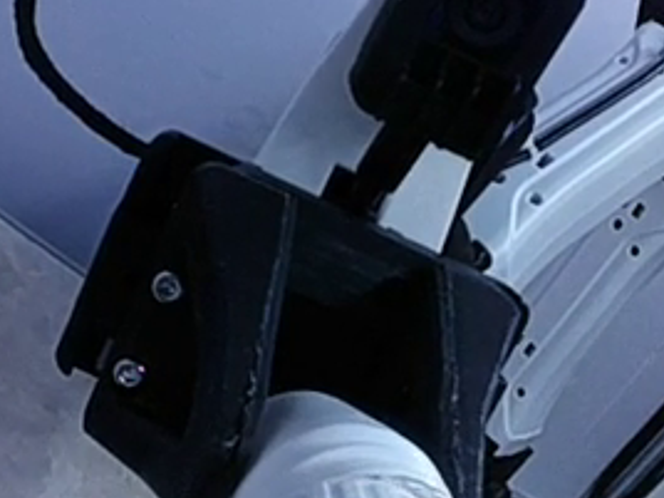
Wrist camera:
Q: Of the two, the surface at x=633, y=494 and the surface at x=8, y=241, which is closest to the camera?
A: surface at x=8, y=241
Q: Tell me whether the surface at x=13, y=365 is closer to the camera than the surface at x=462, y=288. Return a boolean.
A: False
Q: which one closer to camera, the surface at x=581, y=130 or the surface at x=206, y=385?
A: surface at x=206, y=385
